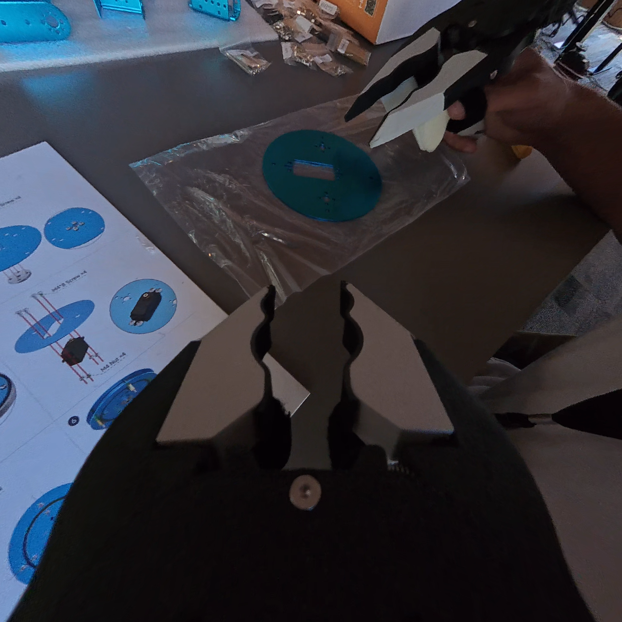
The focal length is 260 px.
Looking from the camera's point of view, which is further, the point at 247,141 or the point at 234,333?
the point at 247,141

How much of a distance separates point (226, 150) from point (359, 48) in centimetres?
27.9

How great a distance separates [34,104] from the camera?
22.0 centimetres

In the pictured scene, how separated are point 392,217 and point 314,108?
0.524 feet

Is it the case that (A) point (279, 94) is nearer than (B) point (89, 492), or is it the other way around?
(B) point (89, 492)

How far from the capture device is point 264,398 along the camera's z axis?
7.2cm

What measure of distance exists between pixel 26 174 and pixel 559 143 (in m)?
0.502

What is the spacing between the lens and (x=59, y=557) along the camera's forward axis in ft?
0.147

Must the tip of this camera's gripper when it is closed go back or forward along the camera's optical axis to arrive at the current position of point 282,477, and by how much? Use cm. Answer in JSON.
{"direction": "back", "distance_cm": 10.1}

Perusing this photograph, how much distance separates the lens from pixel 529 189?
31.9 centimetres

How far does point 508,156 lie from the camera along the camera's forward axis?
0.339 m

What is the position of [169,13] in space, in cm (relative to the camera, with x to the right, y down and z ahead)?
(-16.4, -34.4, 30.2)

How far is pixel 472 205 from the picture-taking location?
0.938 ft

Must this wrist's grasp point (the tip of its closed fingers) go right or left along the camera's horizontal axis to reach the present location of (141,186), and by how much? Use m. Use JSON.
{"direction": "left", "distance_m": 0.138}

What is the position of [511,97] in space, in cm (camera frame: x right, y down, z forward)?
(18.7, -19.8, 24.3)

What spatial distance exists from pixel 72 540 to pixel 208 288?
0.157 meters

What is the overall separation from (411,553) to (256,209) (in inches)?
9.08

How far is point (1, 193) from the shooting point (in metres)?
0.185

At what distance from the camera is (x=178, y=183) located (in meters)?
0.218

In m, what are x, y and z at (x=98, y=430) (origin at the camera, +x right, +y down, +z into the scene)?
(-0.117, 0.066, 0.144)

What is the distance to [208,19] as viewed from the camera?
1.032 feet

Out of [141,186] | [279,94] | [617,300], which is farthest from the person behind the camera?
[617,300]

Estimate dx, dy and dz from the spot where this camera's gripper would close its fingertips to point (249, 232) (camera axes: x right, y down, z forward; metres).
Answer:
(-0.050, -0.050, 0.062)

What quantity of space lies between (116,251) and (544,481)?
0.347 m

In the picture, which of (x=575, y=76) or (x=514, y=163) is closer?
(x=514, y=163)

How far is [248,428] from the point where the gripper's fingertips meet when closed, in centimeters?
9.7

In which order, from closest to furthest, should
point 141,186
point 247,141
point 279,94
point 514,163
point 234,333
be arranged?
1. point 234,333
2. point 141,186
3. point 247,141
4. point 279,94
5. point 514,163
